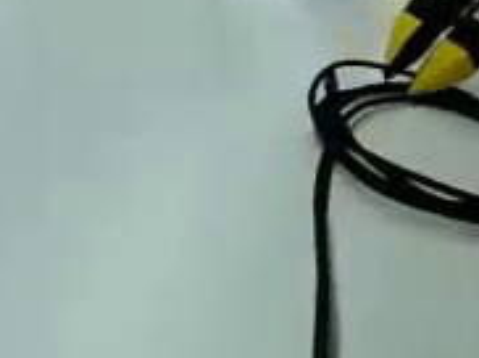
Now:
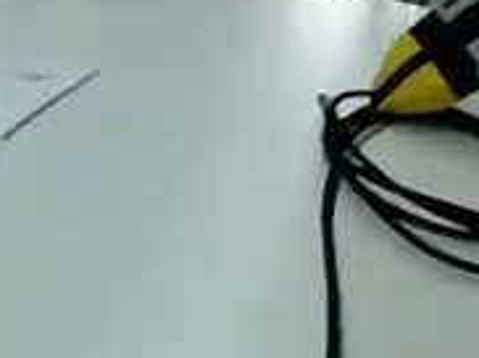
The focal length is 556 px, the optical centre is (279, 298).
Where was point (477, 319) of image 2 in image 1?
out of view
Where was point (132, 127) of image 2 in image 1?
out of view
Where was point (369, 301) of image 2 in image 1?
out of view
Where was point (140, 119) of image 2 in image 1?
out of view
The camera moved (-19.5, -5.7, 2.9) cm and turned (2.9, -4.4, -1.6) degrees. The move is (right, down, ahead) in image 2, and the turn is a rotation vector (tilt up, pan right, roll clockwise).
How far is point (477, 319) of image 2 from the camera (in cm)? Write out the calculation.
Same point in image 1: out of view, so can't triangulate
Depth ≈ 20.6 cm
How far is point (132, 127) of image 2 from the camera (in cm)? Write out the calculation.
Same point in image 1: out of view, so can't triangulate
Depth ≈ 29.3 cm
